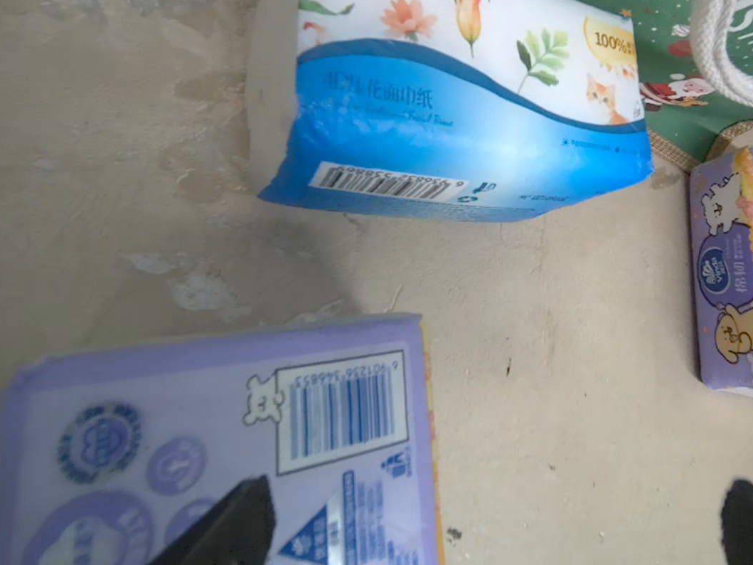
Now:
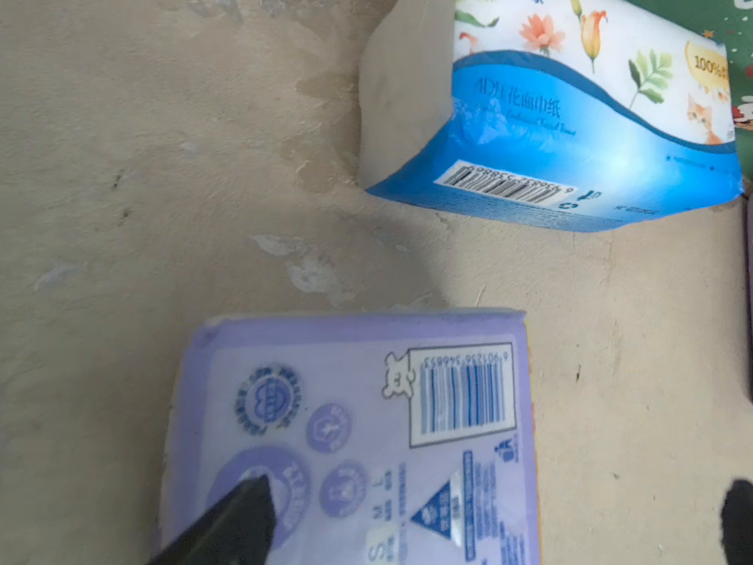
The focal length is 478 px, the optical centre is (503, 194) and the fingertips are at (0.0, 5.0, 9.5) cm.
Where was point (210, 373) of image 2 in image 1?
[28, 420]
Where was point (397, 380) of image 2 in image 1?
[262, 404]
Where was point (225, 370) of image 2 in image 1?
[45, 415]
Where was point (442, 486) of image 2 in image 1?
[317, 512]
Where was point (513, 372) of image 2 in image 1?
[404, 381]
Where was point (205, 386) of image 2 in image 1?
[21, 435]
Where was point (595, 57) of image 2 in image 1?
[474, 41]
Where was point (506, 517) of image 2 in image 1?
[396, 535]
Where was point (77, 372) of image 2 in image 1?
out of view
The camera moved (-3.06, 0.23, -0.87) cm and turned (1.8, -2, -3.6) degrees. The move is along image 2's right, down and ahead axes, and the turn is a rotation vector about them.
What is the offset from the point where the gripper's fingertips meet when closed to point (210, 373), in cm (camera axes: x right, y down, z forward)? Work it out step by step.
In image 1: (28, 420)
Lens distortion: small
Corrected for the turn = (28, 420) rotated by (-1.8, 2, 3.6) degrees = (40, 401)
Shift in x = 40 − 210 = -170 px
Pixels from centre = 40 − 503 = -463 px
Depth = (focal length × move right − pixels from centre × move ahead) / shift = (478 × (-3.06) − (-463) × (-0.87)) / (-170) = (-1462.68 − 402.81) / (-170) = -1865.49 / (-170) = 11.0 cm
Right of the camera ≈ -6.8 cm
Down from the camera ≈ 3.8 cm
From the fingertips = (right, down, depth) − fingertips = (-6.8, 3.8, 11.0) − (0.0, 5.0, 9.5) = (-6.8, -1.2, 1.5) cm
Would closing now pinch that exact spot? no
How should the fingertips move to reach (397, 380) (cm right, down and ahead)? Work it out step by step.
In image 1: (262, 404)
Lens distortion: small
Corrected for the turn = (262, 404) rotated by (-1.8, 2, 3.6) degrees = (266, 403)
Shift in x = 266 − 397 = -131 px
Pixels from centre = 266 − 503 = -237 px
Depth = (focal length × move right − pixels from centre × move ahead) / shift = (478 × (-3.06) − (-237) × (-0.87)) / (-131) = (-1462.68 − 206.19) / (-131) = -1668.87 / (-131) = 12.7 cm
Right of the camera ≈ -2.8 cm
Down from the camera ≈ 4.6 cm
From the fingertips = (right, down, depth) − fingertips = (-2.8, 4.6, 12.7) − (0.0, 5.0, 9.5) = (-2.8, -0.4, 3.2) cm
Would closing now pinch that exact spot? no
